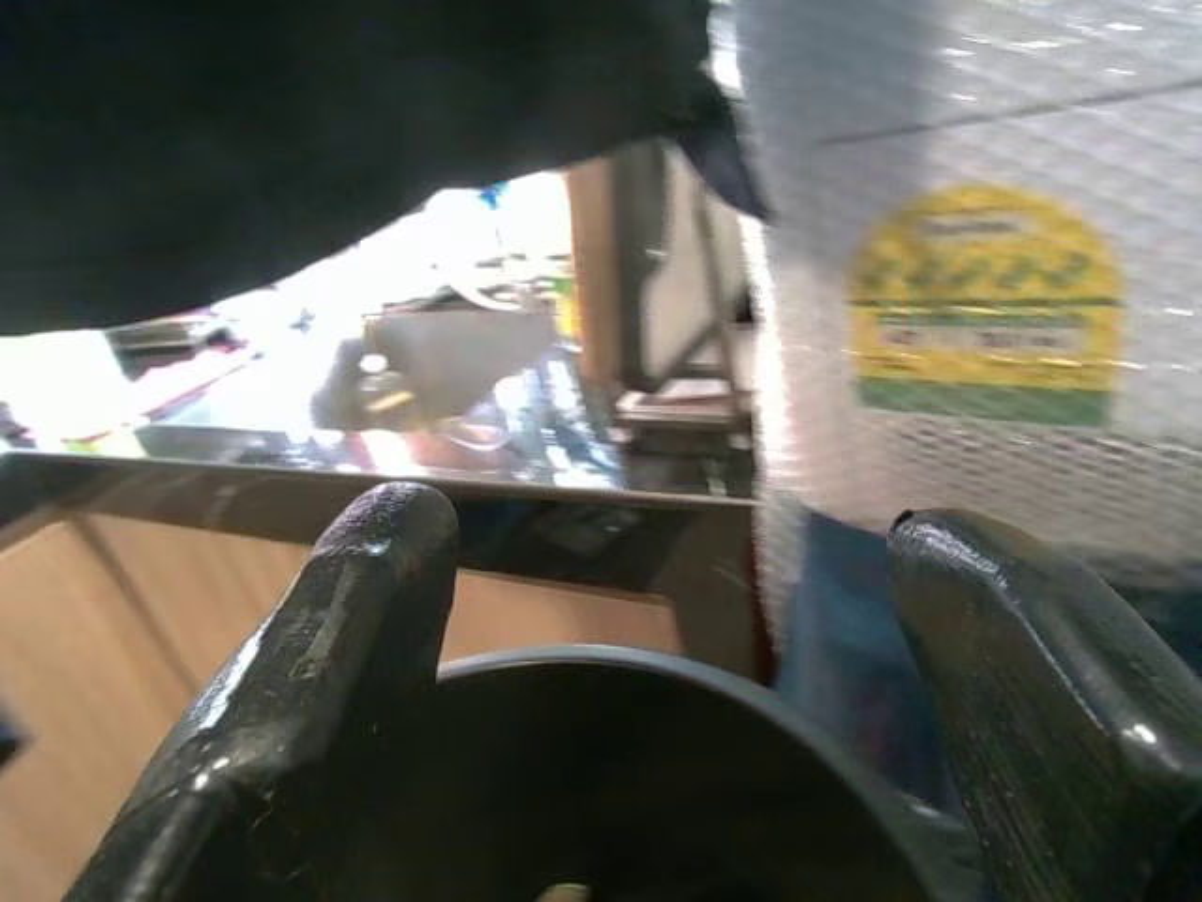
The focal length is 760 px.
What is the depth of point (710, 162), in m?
0.21
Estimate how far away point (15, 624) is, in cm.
103.2
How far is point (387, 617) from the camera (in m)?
0.07
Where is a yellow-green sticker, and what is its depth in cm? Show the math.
Location: (986, 286)
Edges: (975, 417), (996, 186)
Span in the image = √((996 - 975)² + (417 - 186)²) = 232 px
Actual span ≈ 8.0 cm
Depth = focal length × actual span / span in the image = 760 × 8.0 / 232 = 26.2 cm
